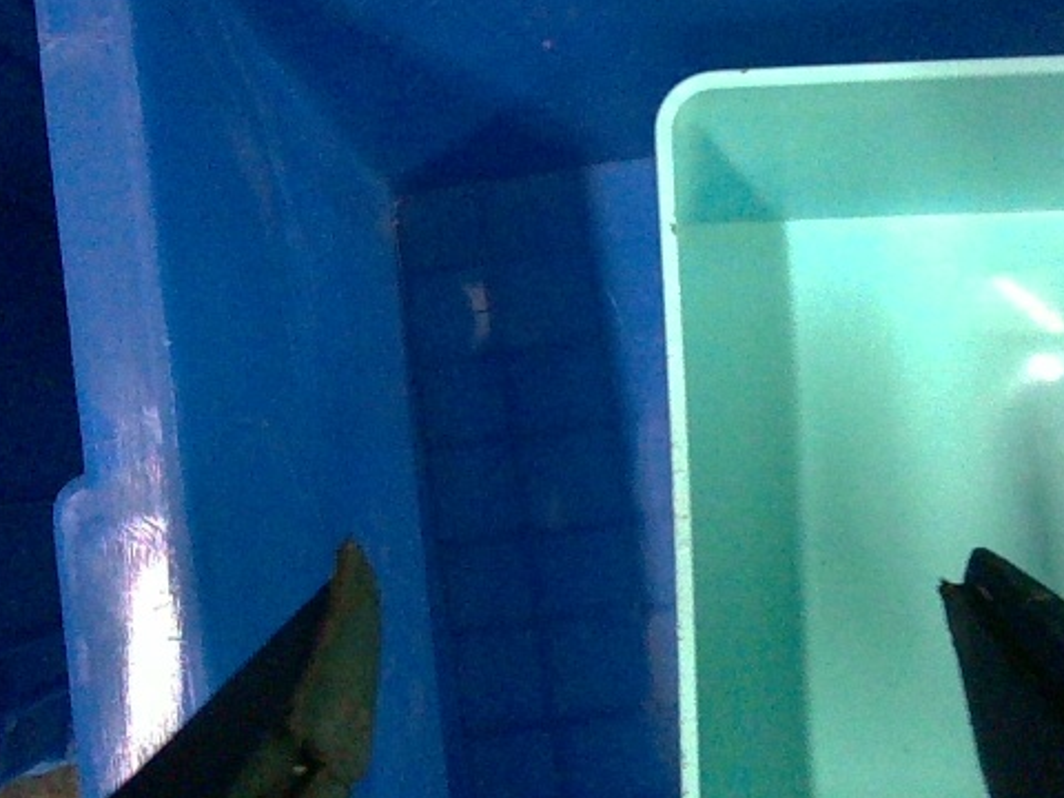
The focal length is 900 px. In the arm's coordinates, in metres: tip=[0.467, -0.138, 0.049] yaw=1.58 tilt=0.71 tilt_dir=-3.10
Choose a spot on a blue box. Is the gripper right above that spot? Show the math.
Blue box: pixel (357, 78)
Where the gripper would land: (640, 563)
Error right in the image ≈ -0.070 m
Error up in the image ≈ 0.131 m
Image right, in the arm's axes = (cos(yaw), sin(yaw)) = (cos(1.58), sin(1.58)) = (-0.009, 1.000)
Image up, in the arm's axes = (-sin(yaw), cos(yaw)) = (-1.000, -0.009)
Move = error right × image right + error up × image up = -0.070 × (-0.009, 1.000) + 0.131 × (-1.000, -0.009) = (-0.130, -0.071) m
Goal = tip + move = (0.467, -0.138) + (-0.130, -0.071) = (0.337, -0.209) m
Length of the move = √((-0.130)² + (-0.071)²) = 0.148 m
Lined up (within 0.02 m)? 0.148 ≥ 0.02, so no
